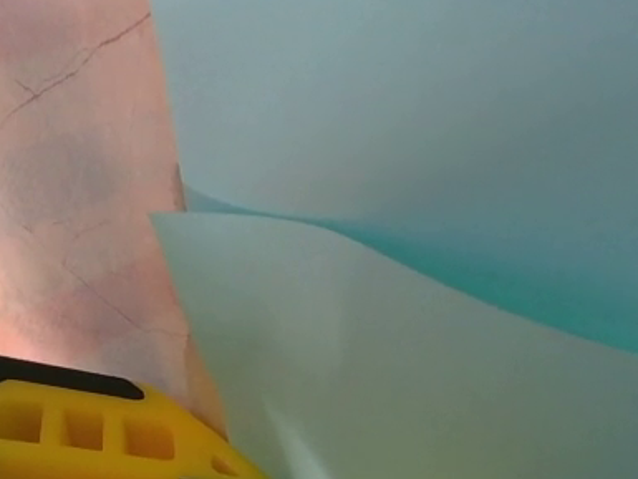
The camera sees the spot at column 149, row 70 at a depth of 3.9 inches.
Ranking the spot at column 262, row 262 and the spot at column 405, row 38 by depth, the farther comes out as the spot at column 262, row 262.
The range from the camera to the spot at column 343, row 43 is 2.9 inches.
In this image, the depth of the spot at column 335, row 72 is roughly 3.0 inches.
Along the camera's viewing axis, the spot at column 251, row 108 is 3.4 inches out.
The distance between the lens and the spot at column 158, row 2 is 3.6 inches.
